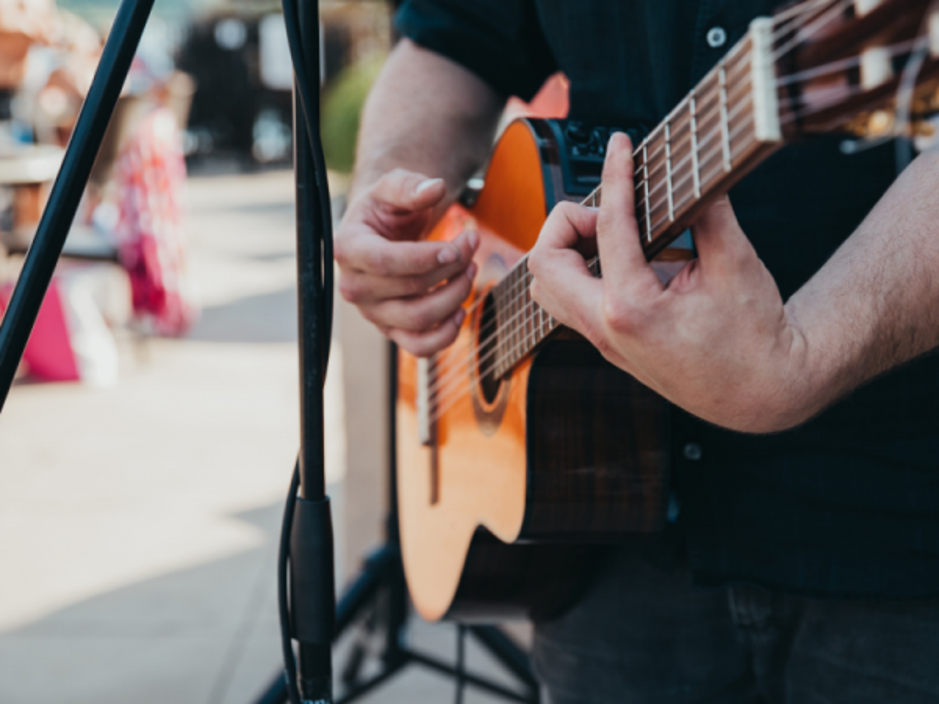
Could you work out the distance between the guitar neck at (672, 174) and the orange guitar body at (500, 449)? Around 30.7 cm.
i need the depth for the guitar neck It's roughly 62.3 cm from the lens.
